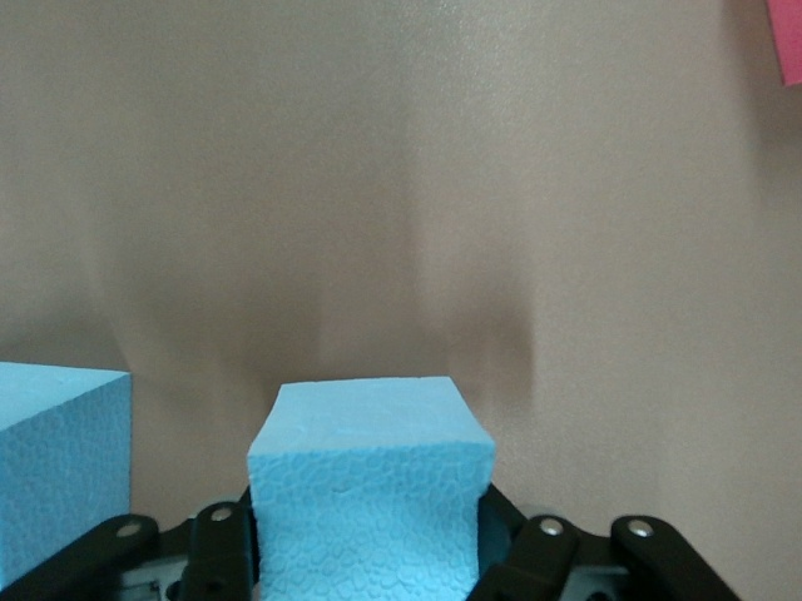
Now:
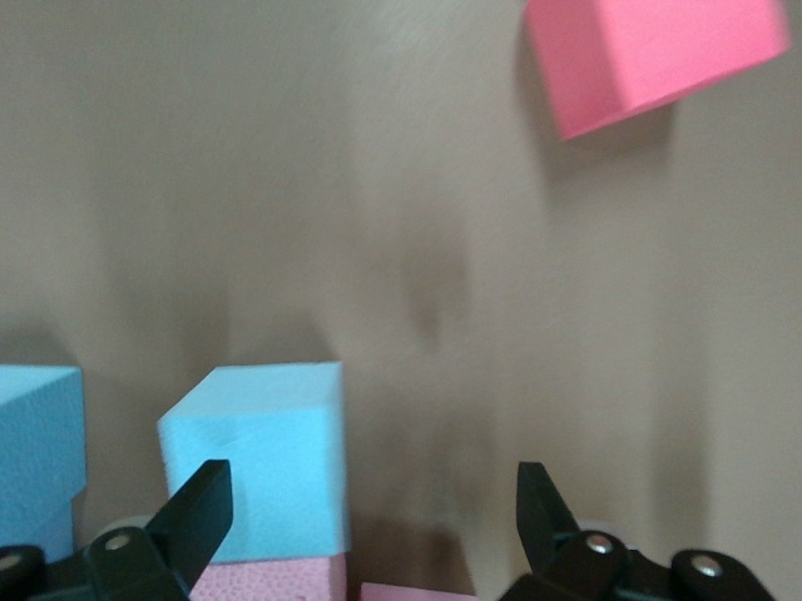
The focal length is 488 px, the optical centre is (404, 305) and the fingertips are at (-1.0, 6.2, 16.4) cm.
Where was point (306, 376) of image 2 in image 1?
[420, 391]
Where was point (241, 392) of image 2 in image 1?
[345, 418]
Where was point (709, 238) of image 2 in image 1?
out of view
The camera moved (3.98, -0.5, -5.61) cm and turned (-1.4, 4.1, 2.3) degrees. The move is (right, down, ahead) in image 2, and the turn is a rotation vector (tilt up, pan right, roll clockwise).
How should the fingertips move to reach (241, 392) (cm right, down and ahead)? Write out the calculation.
Same point in image 1: (345, 418)
Lens distortion: small
Corrected for the turn = (345, 418) rotated by (1.4, -4.1, -2.3) degrees = (314, 410)
Parallax in x = 314 - 241 = 73 px
Pixels from centre = 314 - 404 = -90 px
Depth = (focal length * move right - pixels from centre * move ahead) / parallax = (488 * 3.98 - (-90) * (-5.61)) / 73 = (1942.24 - 504.9) / 73 = 1437.34 / 73 = 19.7 cm
Right of the camera = (x - centre x) * depth / focal length = (241 - 404) * 19.7 / 488 = -6.6 cm
Down from the camera = (y - centre y) * depth / focal length = (392 - 305) * 19.7 / 488 = 3.5 cm
From the fingertips = (right, down, depth) - fingertips = (-6.6, 3.5, 19.7) - (-1.0, 6.2, 16.4) = (-5.6, -2.7, 3.3) cm
Would closing now pinch that exact spot? no
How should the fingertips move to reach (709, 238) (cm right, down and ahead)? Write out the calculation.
Same point in image 1: out of view, so can't triangulate
Depth ≈ 23.8 cm
Right of the camera ≈ 15.1 cm
Down from the camera ≈ -3.3 cm
From the fingertips = (right, down, depth) - fingertips = (15.1, -3.3, 23.8) - (-1.0, 6.2, 16.4) = (16.1, -9.5, 7.4) cm
Would closing now pinch that exact spot? no
